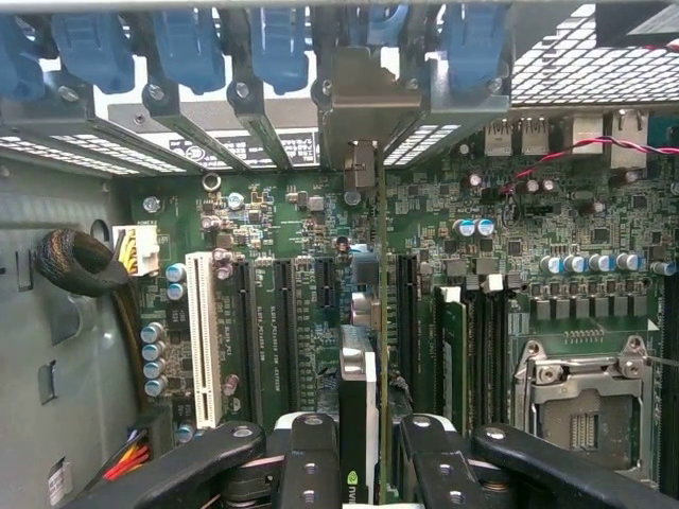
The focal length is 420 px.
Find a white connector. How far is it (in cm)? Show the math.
Location: (198, 262)
Edges: (191, 341), (217, 339)
Span in the image = sqrt((217 - 191)^2 + (341 - 339)^2) = 26 px
Real span ≈ 1.2 cm
Distance from the camera = focal length * real span / span in the image = 420 * 1.2 / 26 = 19.4 cm
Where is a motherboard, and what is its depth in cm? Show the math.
Location: (524, 304)
Edges: (149, 276), (662, 321)
Span in the image = sqrt((662 - 149)^2 + (321 - 276)^2) = 515 px
Real span ≈ 26.9 cm
Distance from the camera = focal length * real span / span in the image = 420 * 26.9 / 515 = 21.9 cm
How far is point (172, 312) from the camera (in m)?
0.21
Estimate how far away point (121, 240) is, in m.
0.18
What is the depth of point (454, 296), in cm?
19.7
